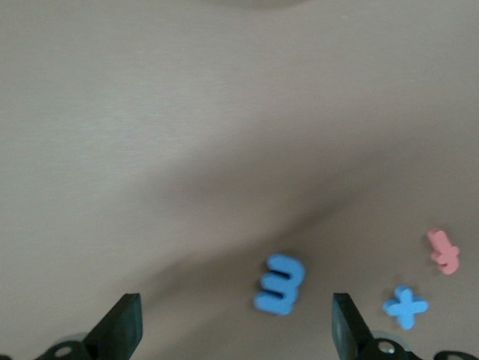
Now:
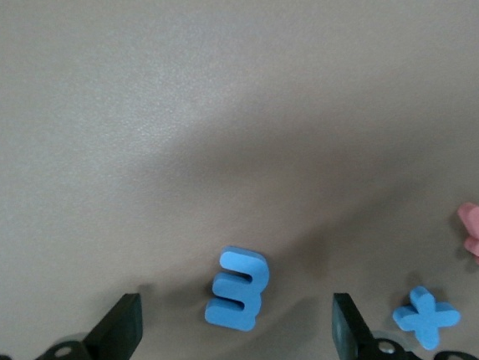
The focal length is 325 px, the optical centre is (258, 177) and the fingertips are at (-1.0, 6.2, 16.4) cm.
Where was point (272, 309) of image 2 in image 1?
[302, 299]
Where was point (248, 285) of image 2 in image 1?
[288, 281]
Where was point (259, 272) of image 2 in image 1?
[295, 272]
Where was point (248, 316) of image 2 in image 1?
[286, 304]
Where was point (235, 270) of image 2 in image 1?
[279, 271]
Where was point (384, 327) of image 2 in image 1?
[377, 315]
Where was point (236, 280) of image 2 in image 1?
[279, 277]
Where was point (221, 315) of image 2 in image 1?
[267, 303]
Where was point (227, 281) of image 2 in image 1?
[273, 278]
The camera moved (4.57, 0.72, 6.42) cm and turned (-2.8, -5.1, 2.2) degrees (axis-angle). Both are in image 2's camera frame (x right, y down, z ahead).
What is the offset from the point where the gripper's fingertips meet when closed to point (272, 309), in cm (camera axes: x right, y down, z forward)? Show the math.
Match in image 1: (302, 299)
Lens distortion: small
With the camera's turn undone = (302, 299) rotated by (2.8, 5.1, -2.2) degrees = (335, 281)
Parallax in x = 335 - 272 = 63 px
Pixels from centre = 335 - 258 = 77 px
Depth = (focal length × move right - pixels from centre × move ahead) / parallax = (325 × 4.57 - 77 × 6.42) / 63 = (1485.25 - 494.34) / 63 = 990.91 / 63 = 15.7 cm
Right of the camera = (x - centre x) × depth / focal length = (272 - 258) × 15.7 / 325 = 0.7 cm
Down from the camera = (y - centre y) × depth / focal length = (309 - 177) × 15.7 / 325 = 6.4 cm
Offset = (right, down, depth) - fingertips = (0.7, 6.4, 15.7) - (-1.0, 6.2, 16.4) = (1.7, 0.2, -0.7) cm
If I closed now, would that point be between the fingertips? yes
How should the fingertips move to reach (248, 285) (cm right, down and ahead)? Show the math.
Match in image 1: (288, 281)
Lens distortion: small
With the camera's turn undone = (288, 281) rotated by (2.8, 5.1, -2.2) degrees = (321, 263)
Parallax in x = 321 - 248 = 73 px
Pixels from centre = 321 - 258 = 63 px
Depth = (focal length × move right - pixels from centre × move ahead) / parallax = (325 × 4.57 - 63 × 6.42) / 73 = (1485.25 - 404.46) / 73 = 1080.79 / 73 = 14.8 cm
Right of the camera = (x - centre x) × depth / focal length = (248 - 258) × 14.8 / 325 = -0.5 cm
Down from the camera = (y - centre y) × depth / focal length = (285 - 177) × 14.8 / 325 = 4.9 cm
Offset = (right, down, depth) - fingertips = (-0.5, 4.9, 14.8) - (-1.0, 6.2, 16.4) = (0.5, -1.3, -1.6) cm
If I closed now, would that point be between the fingertips? maybe
